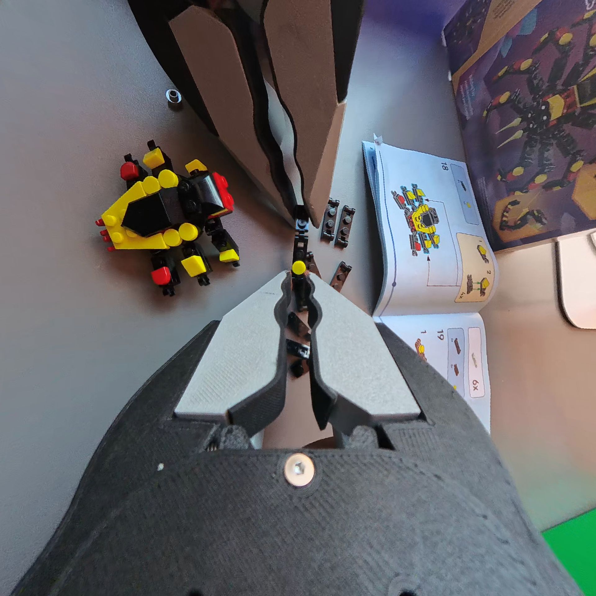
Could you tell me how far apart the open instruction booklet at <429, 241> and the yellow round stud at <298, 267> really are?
~3.8 inches
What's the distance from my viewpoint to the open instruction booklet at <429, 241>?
6.9 inches, roughly.
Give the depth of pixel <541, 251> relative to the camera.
It's roughly 9.5 inches from the lens.
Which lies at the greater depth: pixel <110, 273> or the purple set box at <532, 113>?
The purple set box at <532, 113> lies farther out.
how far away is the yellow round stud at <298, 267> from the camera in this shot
It's about 5.8 inches away.
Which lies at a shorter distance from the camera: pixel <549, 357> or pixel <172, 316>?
Pixel <172, 316> is the nearer one.
